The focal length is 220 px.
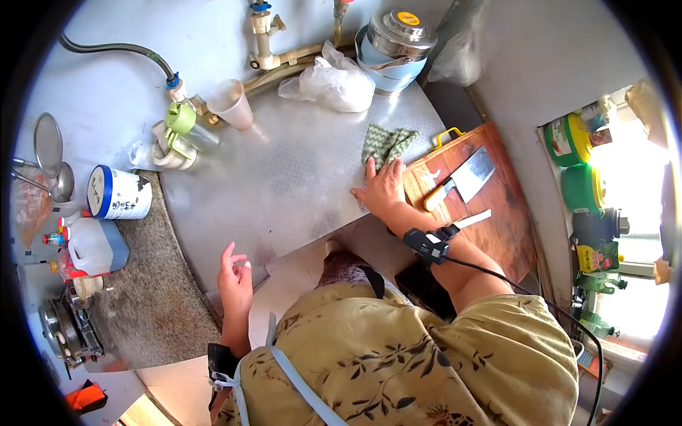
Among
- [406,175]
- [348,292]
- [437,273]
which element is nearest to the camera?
[437,273]

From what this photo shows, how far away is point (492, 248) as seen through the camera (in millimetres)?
543

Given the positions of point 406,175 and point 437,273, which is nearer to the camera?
point 437,273

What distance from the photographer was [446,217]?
510mm

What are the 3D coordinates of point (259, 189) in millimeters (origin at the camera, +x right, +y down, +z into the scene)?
(-198, -54, 484)

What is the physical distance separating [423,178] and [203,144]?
0.574 m

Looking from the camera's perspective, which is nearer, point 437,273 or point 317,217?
point 437,273

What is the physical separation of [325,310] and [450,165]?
18.07 inches

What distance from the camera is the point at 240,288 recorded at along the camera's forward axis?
33.1 cm

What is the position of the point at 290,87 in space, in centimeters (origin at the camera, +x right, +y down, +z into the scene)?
(-13.7, -31.7, 47.5)

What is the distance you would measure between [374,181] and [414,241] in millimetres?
179

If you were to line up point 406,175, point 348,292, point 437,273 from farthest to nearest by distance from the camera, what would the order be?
point 406,175 → point 348,292 → point 437,273

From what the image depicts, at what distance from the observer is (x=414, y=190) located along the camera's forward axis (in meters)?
0.495

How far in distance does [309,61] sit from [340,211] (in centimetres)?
38.5

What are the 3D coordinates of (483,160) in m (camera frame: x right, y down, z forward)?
(0.397, -0.147, 0.522)

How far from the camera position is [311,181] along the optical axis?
49.6cm

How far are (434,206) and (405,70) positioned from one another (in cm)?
33.7

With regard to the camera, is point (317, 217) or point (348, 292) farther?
point (317, 217)

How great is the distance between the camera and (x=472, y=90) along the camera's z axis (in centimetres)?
55.3

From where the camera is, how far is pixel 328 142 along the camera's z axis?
1.657 feet

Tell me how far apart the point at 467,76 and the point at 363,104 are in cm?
30.5

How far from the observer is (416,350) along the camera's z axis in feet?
0.516

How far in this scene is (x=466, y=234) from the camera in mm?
520
